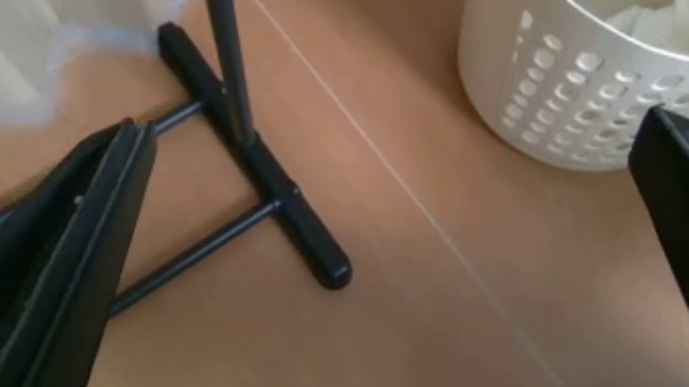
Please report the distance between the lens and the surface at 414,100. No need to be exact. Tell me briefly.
Approximately 91 cm.

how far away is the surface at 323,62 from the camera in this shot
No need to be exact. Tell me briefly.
It's about 92 cm away.

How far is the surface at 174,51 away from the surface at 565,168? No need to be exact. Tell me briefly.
roughly 53 cm

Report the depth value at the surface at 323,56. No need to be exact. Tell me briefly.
Approximately 93 cm.

